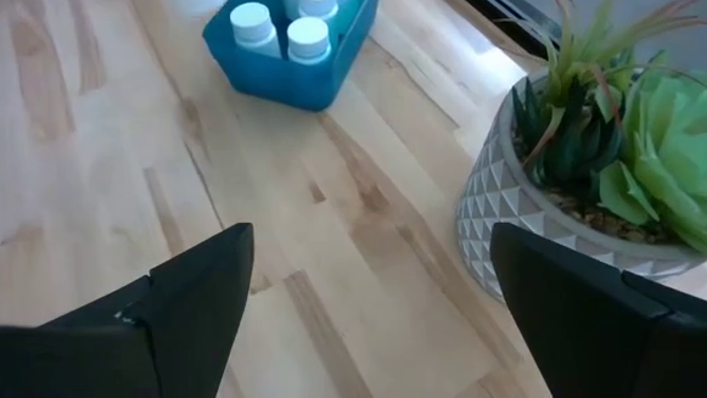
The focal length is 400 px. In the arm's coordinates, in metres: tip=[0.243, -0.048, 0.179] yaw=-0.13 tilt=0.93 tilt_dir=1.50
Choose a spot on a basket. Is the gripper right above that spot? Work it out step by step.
Basket: pixel (304, 63)
Going straight down, the gripper lands at: (381, 354)
Gap right in the picture ≈ -0.056 m
Gap up in the picture ≈ 0.218 m
Picture right, in the arm's axes = (cos(yaw), sin(yaw)) = (cos(-0.13), sin(-0.13)) = (0.992, -0.130)
Picture up, in the arm's axes = (-sin(yaw), cos(yaw)) = (0.130, 0.992)
Move = gap right * picture right + gap up * picture up = -0.056 * (0.992, -0.130) + 0.218 * (0.130, 0.992) = (-0.027, 0.224) m
Goal = tip + move = (0.243, -0.048) + (-0.027, 0.224) = (0.216, 0.176) m
Length of the move = sqrt((-0.027)^2 + 0.224^2) = 0.226 m
Lined up (within 0.02 m)? 0.226 >= 0.02, so no
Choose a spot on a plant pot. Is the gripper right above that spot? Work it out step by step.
Plant pot: pixel (542, 222)
Going straight down, the gripper lands at: (381, 354)
Gap right in the picture ≈ 0.081 m
Gap up in the picture ≈ 0.044 m
Picture right, in the arm's axes = (cos(yaw), sin(yaw)) = (cos(-0.13), sin(-0.13)) = (0.992, -0.130)
Picture up, in the arm's axes = (-sin(yaw), cos(yaw)) = (0.130, 0.992)
Move = gap right * picture right + gap up * picture up = 0.081 * (0.992, -0.130) + 0.044 * (0.130, 0.992) = (0.086, 0.033) m
Goal = tip + move = (0.243, -0.048) + (0.086, 0.033) = (0.329, -0.015) m
Length of the move = sqrt(0.086^2 + 0.033^2) = 0.092 m
Lined up (within 0.02 m)? 0.092 >= 0.02, so no
